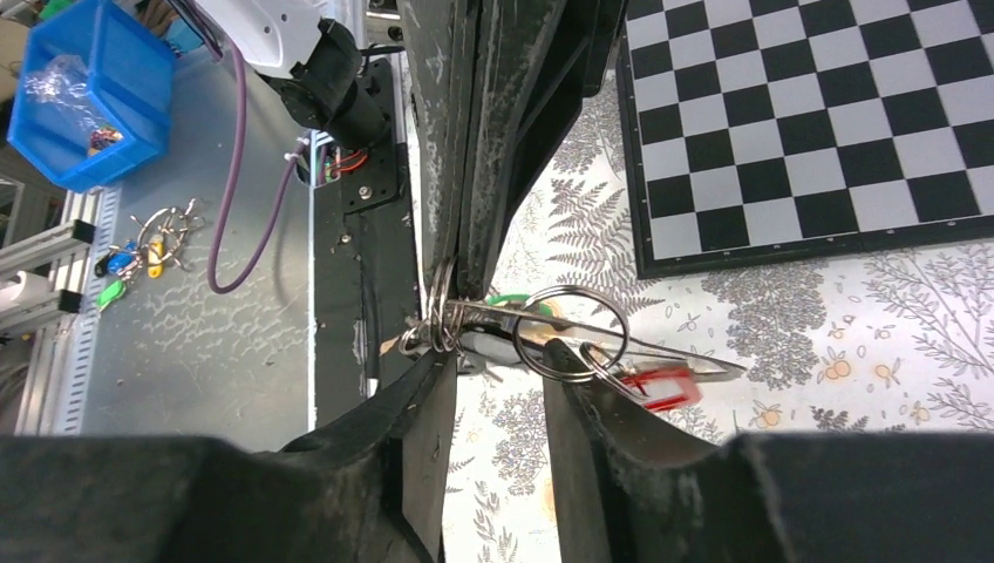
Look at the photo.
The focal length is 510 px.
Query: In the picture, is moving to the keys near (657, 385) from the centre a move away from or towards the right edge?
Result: towards
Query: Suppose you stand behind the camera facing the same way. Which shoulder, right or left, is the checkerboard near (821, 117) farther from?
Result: left
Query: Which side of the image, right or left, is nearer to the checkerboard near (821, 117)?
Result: right
